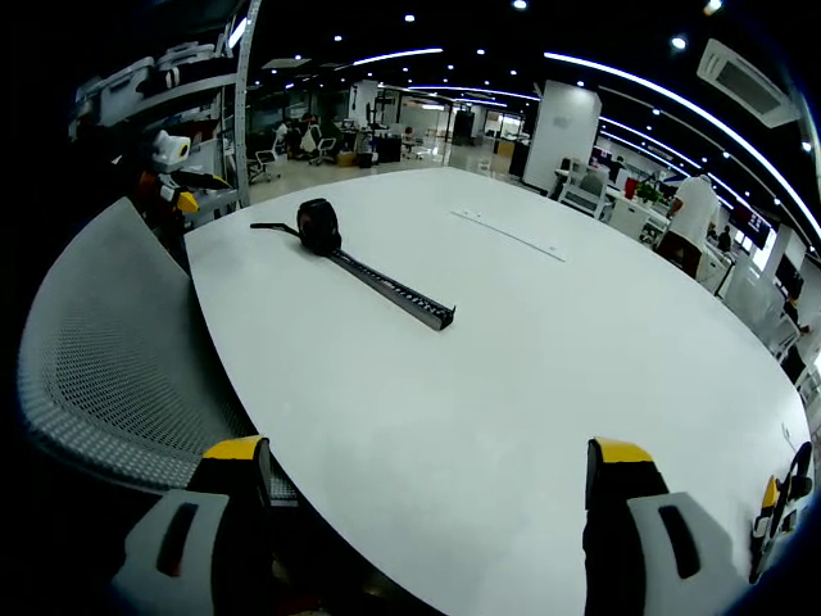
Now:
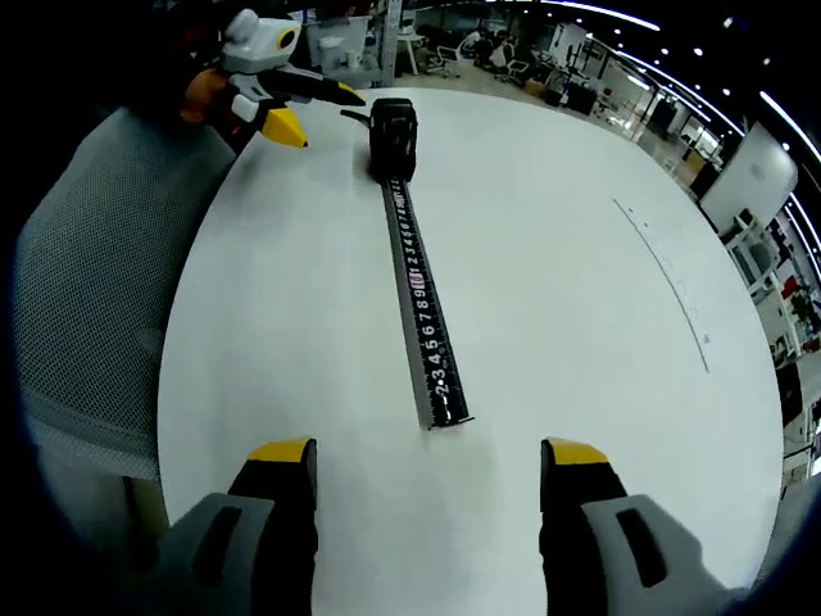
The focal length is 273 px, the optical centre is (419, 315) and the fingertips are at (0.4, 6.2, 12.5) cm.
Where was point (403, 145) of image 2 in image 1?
[330, 230]
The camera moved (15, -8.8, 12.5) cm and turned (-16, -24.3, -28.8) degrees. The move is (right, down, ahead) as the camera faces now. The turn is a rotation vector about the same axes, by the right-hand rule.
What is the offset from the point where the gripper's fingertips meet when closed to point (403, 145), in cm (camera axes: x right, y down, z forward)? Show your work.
In image 1: (330, 230)
Lens distortion: large, but it has little effect on this depth
Without the rotation = (330, 230) rotated by (16, 24.3, 28.8) degrees = (521, 131)
Parallax in x = 521 - 403 = 118 px
Pixels from centre = 521 - 419 = 102 px
Depth = (focal length × move right - pixels from centre × move ahead) / parallax = (273 × 15 - 102 × 12.5) / 118 = (4095 - 1275) / 118 = 2820 / 118 = 23.9 cm
Right of the camera ≈ -1.7 cm
Down from the camera ≈ -17.3 cm
From the fingertips = (right, down, depth) - fingertips = (-1.7, -17.3, 23.9) - (0.4, 6.2, 12.5) = (-2.1, -23.5, 11.4) cm
Between the fingers? no
